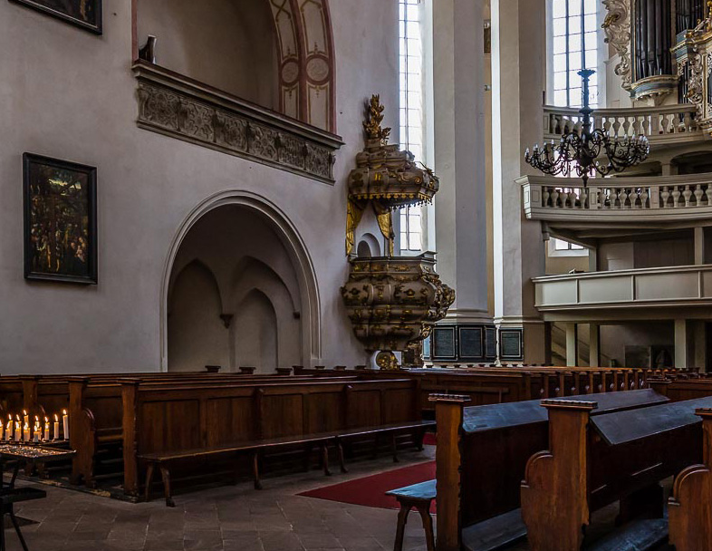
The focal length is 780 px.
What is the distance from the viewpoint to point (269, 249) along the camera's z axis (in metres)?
13.0

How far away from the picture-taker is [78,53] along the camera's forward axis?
9.24 meters

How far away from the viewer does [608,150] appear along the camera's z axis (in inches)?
529

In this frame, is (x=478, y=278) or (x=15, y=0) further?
(x=478, y=278)

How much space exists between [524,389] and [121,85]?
6107 millimetres

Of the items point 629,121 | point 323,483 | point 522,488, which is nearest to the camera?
point 522,488

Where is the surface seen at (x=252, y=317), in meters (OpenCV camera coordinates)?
(-1.88, 0.77, 14.09)

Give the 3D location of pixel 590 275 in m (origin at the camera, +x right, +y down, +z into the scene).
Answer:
(5.17, 0.00, 17.25)

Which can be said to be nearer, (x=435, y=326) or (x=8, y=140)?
(x=8, y=140)

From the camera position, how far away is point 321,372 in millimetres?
10127

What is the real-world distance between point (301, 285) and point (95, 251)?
14.0ft

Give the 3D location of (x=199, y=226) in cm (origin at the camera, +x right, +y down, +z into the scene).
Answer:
(-258, -81, 1292)

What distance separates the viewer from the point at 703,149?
1834 cm

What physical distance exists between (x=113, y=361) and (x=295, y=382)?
9.96 feet

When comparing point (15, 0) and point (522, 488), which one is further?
point (15, 0)

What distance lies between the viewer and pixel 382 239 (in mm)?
14875

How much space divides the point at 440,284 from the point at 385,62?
4.55 metres

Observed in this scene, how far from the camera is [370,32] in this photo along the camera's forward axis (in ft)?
47.5

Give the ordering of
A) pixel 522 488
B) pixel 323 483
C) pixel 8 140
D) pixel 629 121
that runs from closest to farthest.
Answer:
pixel 522 488
pixel 323 483
pixel 8 140
pixel 629 121

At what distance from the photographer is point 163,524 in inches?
198

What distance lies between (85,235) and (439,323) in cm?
831

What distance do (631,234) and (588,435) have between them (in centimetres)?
1691

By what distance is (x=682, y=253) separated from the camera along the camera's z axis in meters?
19.6
